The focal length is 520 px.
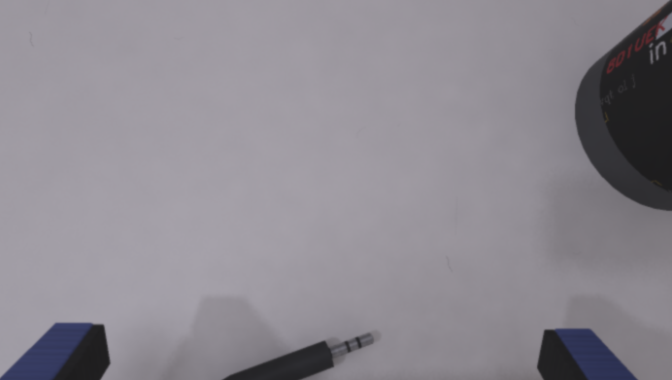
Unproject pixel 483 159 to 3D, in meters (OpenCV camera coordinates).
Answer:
(0.052, -0.010, 0.183)

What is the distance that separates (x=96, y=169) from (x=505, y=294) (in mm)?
137

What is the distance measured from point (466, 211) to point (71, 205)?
4.96 inches

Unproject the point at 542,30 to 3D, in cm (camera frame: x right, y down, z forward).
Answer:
(7.9, -6.1, 20.2)

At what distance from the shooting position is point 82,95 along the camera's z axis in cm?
17.0

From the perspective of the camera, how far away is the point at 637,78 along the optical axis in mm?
161

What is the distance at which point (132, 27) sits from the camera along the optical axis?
0.586ft

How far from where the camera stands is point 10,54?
170 millimetres

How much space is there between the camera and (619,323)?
0.174 m

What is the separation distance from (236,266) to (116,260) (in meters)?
0.036

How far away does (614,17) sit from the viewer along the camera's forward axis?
0.683 feet

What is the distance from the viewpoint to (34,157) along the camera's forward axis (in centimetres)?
16.2

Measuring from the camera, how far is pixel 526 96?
0.193 meters

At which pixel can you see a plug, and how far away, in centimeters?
[282,371], 14.7 centimeters
